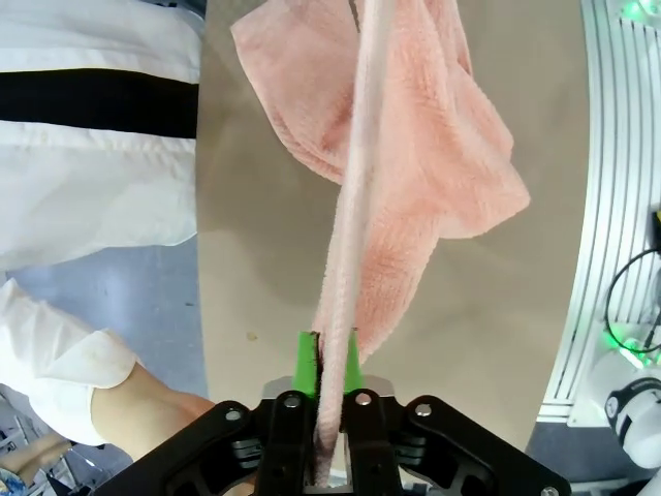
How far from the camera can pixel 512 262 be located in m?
0.480

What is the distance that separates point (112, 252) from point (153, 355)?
24.50 inches

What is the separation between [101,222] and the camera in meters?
0.442

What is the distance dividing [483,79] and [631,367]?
560mm

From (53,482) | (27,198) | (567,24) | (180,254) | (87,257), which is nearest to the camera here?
(27,198)

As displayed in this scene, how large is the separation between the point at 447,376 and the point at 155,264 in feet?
5.303

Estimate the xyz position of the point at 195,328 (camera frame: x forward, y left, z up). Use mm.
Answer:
(1760, 662, -369)

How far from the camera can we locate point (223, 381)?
25.79 inches

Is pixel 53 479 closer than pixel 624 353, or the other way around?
pixel 624 353

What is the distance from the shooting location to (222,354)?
642 mm

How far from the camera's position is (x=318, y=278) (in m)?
0.561

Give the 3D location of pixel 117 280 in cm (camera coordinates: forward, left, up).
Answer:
(186.5, 118.4, -14.9)

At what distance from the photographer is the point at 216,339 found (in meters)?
0.639

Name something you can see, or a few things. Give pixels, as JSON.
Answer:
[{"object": "towel", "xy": [362, 207]}]

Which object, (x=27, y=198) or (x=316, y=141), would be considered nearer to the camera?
(x=27, y=198)

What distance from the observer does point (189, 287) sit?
1.717m

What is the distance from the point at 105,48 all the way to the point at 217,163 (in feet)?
0.846

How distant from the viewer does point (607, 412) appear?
1.621 feet
